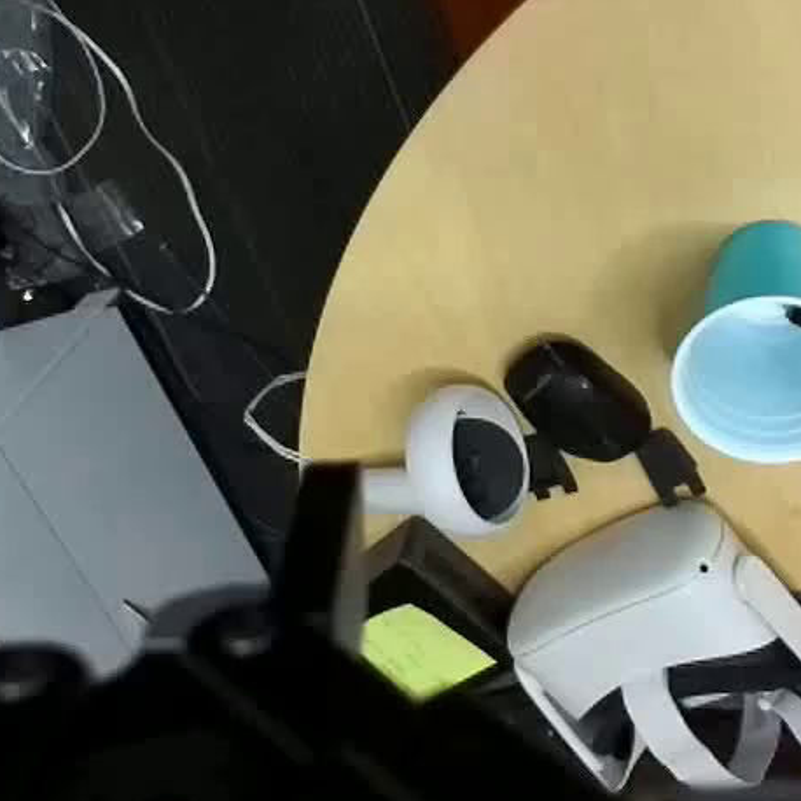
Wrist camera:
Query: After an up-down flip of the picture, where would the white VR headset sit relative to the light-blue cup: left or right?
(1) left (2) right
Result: (1) left
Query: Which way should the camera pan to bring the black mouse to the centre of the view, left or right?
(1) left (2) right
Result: (2) right
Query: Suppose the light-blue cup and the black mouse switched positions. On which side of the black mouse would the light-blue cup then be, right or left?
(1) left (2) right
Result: (1) left
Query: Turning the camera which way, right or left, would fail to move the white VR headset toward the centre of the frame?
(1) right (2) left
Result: (2) left
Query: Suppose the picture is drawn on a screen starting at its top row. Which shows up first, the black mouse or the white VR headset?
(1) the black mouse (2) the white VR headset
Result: (1) the black mouse
